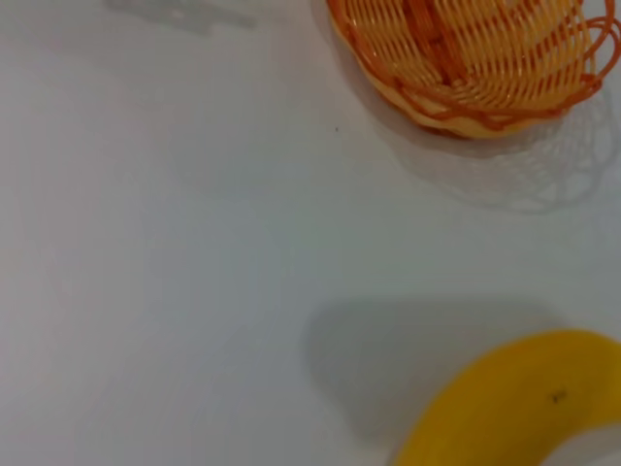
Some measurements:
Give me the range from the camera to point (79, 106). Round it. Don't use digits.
twenty-six centimetres
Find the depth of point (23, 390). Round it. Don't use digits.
twenty centimetres
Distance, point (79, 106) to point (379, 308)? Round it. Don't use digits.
sixteen centimetres
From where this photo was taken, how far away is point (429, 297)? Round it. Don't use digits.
twenty-three centimetres
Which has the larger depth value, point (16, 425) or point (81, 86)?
point (81, 86)
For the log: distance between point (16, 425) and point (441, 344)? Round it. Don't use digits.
fifteen centimetres
